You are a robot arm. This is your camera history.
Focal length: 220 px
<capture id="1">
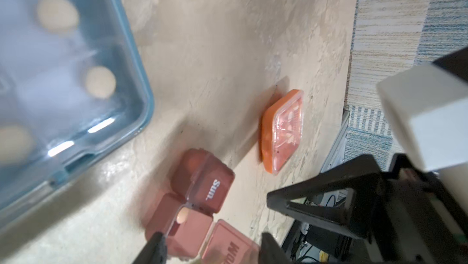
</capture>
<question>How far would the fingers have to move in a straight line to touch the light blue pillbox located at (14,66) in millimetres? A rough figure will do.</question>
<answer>94 millimetres</answer>
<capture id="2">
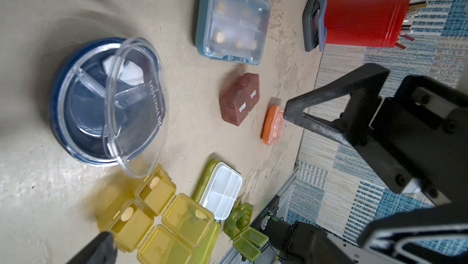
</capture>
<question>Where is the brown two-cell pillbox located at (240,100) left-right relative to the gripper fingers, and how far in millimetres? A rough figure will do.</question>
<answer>right by 28 millimetres</answer>
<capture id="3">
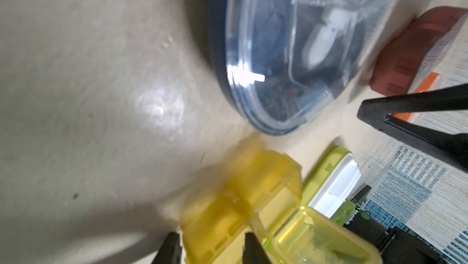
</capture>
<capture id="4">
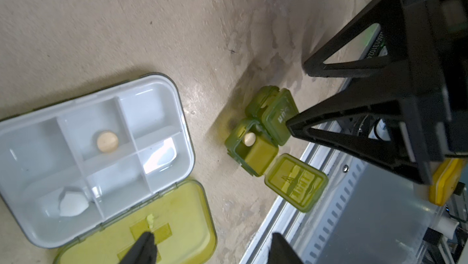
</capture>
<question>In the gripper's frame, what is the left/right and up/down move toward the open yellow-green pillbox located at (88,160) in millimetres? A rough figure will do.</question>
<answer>left by 70 millimetres / up by 15 millimetres</answer>
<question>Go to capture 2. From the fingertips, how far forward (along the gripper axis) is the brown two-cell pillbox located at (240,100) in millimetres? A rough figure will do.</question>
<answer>163 millimetres</answer>
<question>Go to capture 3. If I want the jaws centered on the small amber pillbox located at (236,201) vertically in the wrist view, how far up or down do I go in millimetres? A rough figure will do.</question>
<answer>up by 17 millimetres</answer>
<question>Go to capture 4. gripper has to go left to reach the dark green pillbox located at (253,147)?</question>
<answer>no</answer>
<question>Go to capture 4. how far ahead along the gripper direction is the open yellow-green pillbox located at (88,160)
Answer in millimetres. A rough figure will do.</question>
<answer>36 millimetres</answer>
